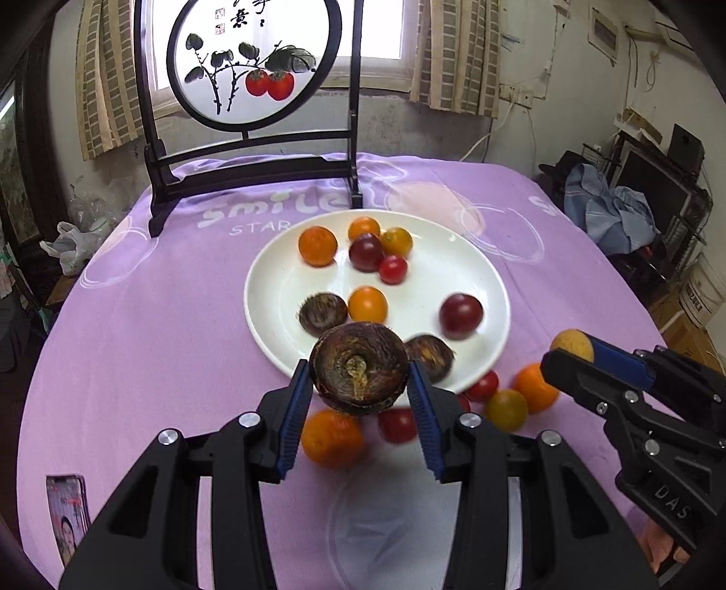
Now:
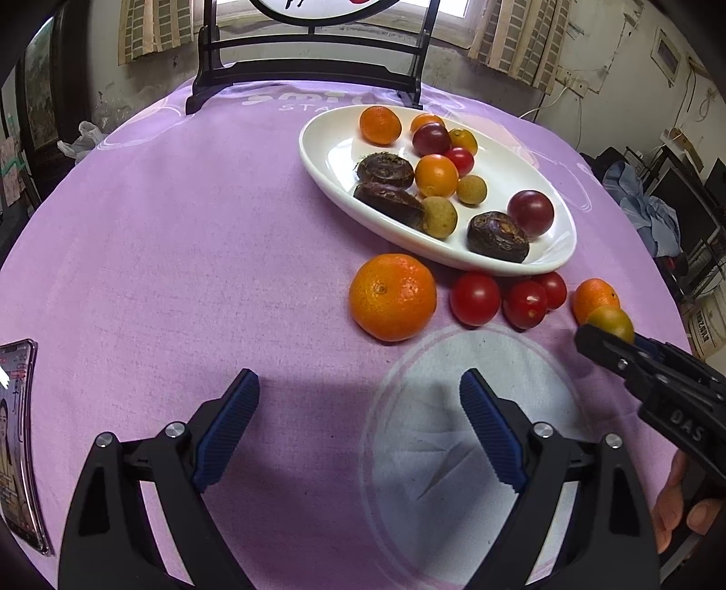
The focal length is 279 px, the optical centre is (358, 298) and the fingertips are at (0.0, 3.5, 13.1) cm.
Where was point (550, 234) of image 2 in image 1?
[482, 329]
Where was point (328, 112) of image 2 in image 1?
[269, 244]
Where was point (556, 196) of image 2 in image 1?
[492, 274]
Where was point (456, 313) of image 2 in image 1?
[387, 436]
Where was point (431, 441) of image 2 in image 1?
[376, 529]
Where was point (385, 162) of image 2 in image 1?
[319, 308]
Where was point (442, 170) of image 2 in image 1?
[370, 302]
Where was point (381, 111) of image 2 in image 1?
[315, 234]
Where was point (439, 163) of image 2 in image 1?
[367, 296]
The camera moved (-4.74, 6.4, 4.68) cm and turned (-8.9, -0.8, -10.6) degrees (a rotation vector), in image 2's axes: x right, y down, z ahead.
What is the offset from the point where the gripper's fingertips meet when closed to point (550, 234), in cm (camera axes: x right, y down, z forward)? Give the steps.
In image 1: (482, 329)
Lens distortion: too large to triangulate
Estimated depth: about 19.9 cm
Right of the camera: about 16.9 cm
Down from the camera: about -5.7 cm
Offset = (right, down, depth) - fingertips = (16.9, -5.7, 19.9) - (0.0, 3.5, 13.1) = (16.9, -9.2, 6.8) cm
Between the fingers? no
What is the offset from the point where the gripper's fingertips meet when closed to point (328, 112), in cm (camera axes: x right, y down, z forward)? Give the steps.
In image 1: (269, 244)
Lens distortion: too large to triangulate
Estimated depth: about 22.5 cm
Right of the camera: about -2.9 cm
Down from the camera: about -18.0 cm
Offset = (right, down, depth) - fingertips = (-2.9, -18.0, 22.5) - (0.0, 3.5, 13.1) = (-2.9, -21.5, 9.4) cm
Between the fingers? no
